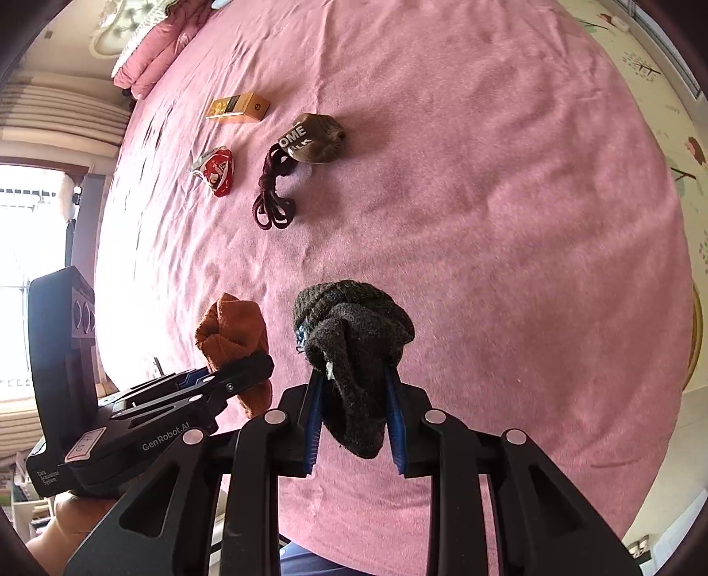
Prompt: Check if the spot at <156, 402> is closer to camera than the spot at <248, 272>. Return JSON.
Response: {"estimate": true}

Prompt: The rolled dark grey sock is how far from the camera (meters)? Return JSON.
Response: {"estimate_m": 0.109}

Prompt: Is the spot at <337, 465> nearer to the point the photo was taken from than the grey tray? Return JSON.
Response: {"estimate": null}

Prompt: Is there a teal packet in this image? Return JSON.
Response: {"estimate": false}

